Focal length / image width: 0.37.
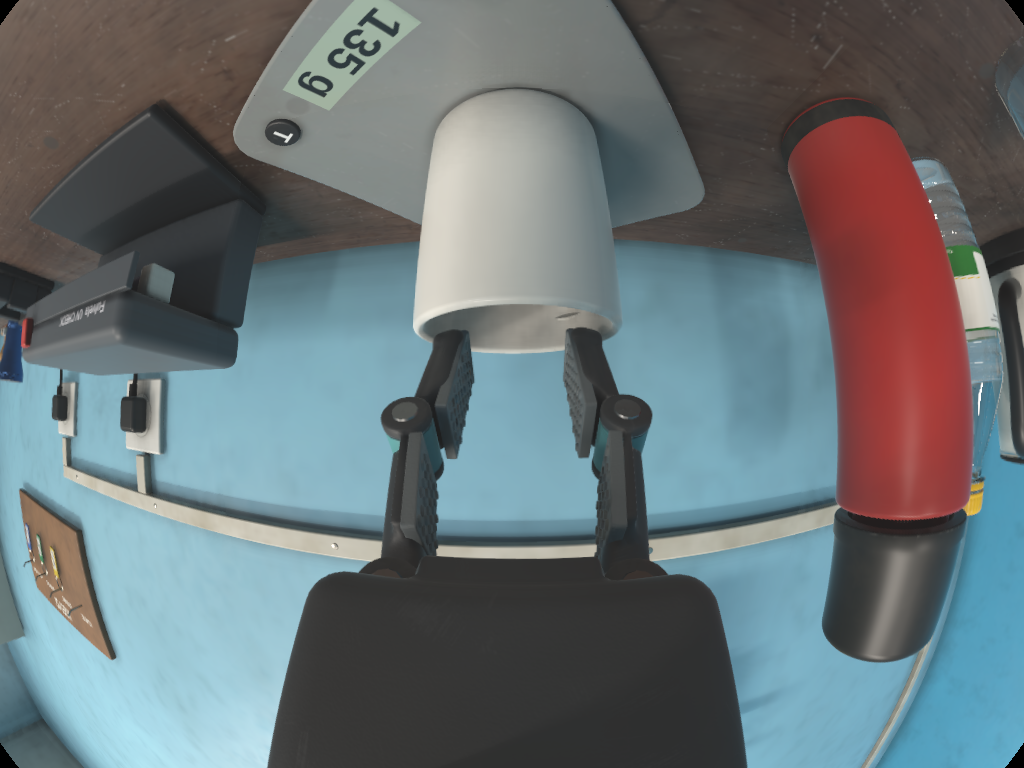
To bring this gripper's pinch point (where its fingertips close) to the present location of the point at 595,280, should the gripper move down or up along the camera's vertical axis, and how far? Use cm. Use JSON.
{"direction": "up", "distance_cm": 3.0}

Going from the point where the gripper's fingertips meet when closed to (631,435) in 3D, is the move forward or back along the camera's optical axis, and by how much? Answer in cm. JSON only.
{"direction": "back", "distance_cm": 4.1}

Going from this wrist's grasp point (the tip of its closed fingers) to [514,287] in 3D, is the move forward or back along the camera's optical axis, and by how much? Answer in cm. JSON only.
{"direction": "back", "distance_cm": 3.2}

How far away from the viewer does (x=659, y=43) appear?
100 millimetres

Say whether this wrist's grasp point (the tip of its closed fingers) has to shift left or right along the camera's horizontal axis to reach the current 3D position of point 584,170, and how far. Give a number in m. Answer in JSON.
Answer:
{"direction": "right", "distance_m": 0.024}

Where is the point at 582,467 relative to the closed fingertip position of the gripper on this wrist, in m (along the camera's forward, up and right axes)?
(0.143, -0.066, 0.052)

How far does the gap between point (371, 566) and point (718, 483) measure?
29.3 cm

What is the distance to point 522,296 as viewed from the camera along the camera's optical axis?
0.340 ft

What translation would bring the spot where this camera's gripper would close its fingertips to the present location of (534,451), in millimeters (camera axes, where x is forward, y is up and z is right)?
(145, -54, 15)

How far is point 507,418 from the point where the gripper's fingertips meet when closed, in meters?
0.15

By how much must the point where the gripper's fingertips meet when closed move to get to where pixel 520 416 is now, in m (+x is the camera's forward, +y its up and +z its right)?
(0.148, -0.027, 0.004)

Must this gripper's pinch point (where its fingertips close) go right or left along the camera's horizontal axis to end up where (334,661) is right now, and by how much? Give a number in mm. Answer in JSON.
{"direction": "left", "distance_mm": 28}

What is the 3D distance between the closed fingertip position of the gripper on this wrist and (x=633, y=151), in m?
0.13

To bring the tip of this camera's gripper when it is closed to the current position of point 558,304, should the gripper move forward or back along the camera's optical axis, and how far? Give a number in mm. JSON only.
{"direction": "back", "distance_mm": 30}

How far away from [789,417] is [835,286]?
0.674 ft

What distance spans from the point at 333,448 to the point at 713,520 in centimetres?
32.3

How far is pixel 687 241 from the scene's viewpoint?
28.0cm

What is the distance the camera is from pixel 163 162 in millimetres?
117

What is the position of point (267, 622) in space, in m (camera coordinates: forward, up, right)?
(0.266, -0.237, -0.243)

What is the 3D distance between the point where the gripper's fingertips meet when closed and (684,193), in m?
0.16
